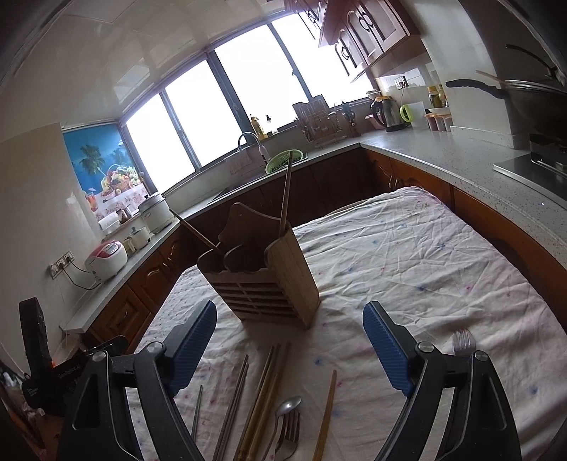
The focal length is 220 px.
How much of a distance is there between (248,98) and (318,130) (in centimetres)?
83.4

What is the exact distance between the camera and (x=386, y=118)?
1.141 m

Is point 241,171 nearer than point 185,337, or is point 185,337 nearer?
point 185,337

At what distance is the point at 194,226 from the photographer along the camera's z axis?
1562 millimetres

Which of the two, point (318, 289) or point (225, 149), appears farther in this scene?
point (225, 149)

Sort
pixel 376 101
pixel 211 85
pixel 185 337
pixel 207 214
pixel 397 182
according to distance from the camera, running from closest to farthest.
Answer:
pixel 185 337 < pixel 397 182 < pixel 376 101 < pixel 207 214 < pixel 211 85

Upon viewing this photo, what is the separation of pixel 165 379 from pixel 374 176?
133.6cm

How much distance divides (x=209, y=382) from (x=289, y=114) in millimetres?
2068

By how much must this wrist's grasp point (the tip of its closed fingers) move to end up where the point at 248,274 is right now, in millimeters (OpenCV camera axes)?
(-50, 2, 142)

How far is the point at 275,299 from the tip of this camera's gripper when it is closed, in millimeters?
159

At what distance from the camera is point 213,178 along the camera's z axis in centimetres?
194.3

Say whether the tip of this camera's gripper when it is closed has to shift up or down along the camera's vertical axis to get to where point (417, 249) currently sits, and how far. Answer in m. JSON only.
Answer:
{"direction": "up", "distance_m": 0.026}

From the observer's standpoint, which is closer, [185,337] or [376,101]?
[185,337]

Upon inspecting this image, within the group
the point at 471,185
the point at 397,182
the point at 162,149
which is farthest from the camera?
the point at 162,149

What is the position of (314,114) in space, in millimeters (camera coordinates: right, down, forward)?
(203, -993, 1464)

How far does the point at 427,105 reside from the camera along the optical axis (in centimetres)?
86.3

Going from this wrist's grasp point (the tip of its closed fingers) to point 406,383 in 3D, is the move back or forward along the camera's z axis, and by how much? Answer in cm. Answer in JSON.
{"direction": "back", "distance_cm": 6.9}

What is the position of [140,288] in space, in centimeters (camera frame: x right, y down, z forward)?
(-85.8, 26.1, 104.1)

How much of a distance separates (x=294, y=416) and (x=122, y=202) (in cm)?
234.6

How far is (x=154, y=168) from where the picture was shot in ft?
6.851

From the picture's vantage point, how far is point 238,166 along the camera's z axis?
1.852 m

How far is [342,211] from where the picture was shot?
1.840 ft

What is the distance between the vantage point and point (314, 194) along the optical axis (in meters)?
1.388

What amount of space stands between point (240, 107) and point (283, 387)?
2174mm

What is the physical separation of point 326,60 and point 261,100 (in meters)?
0.748

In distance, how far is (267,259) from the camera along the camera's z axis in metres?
0.242

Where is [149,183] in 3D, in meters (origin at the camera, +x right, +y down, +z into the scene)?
(-1.623, -0.700, 2.121)
